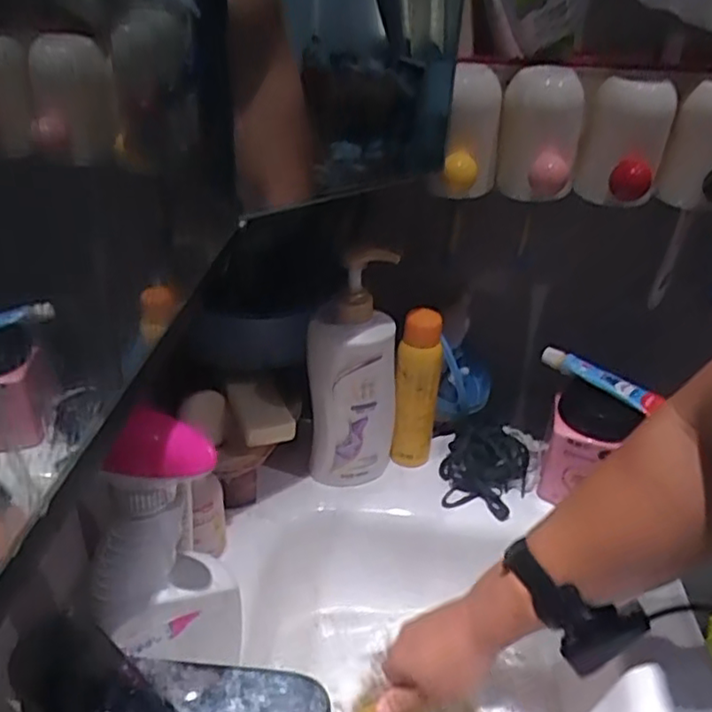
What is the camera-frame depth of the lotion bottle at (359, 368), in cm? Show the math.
Edge pixels: (355, 251), (346, 486)
Real size parallel to the image plane ~ 22.7 cm
Size in pixels = sqrt((355 - 346)**2 + (486 - 251)**2) = 235 px
Focal length ~ 660 px
Distance from the camera = focal length * real size / size in pixels = 660 * 22.7 / 235 = 63.8 cm
